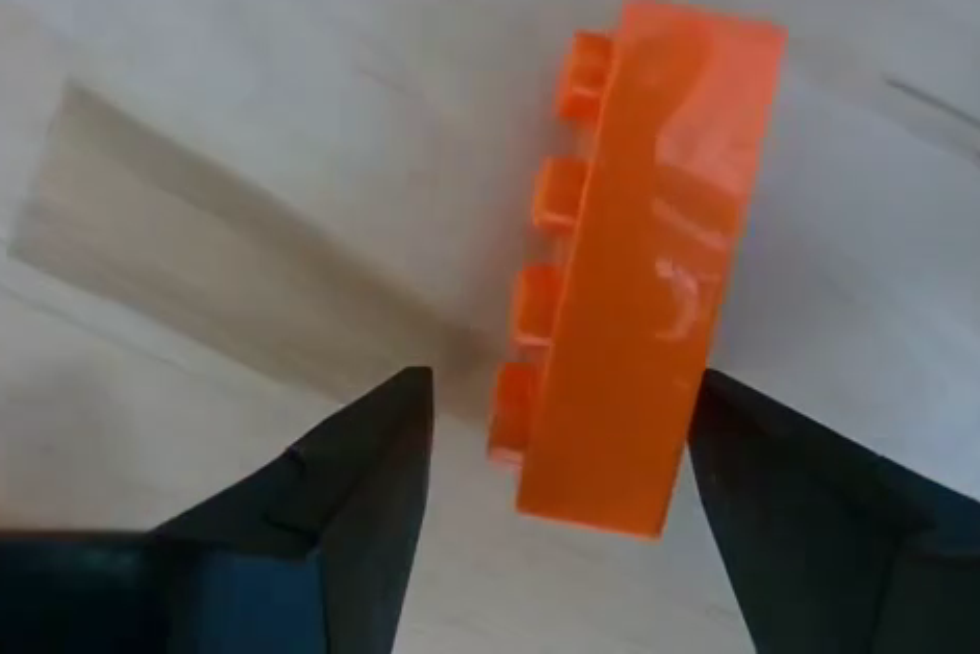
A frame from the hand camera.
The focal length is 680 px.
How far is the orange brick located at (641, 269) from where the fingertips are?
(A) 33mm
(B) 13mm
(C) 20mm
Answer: A
